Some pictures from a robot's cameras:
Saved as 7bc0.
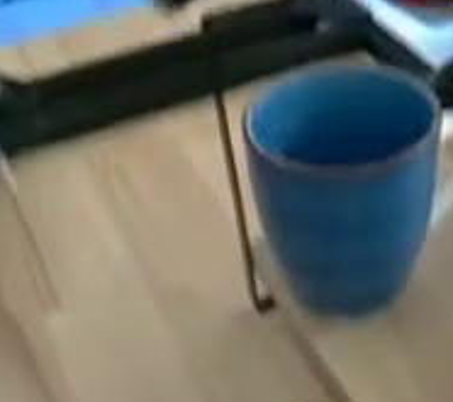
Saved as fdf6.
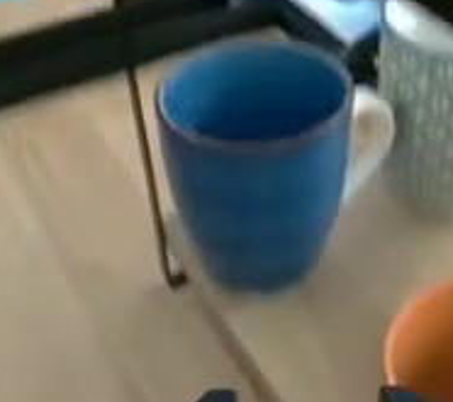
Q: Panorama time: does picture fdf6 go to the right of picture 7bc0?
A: yes
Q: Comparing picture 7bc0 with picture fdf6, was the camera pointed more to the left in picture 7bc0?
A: yes
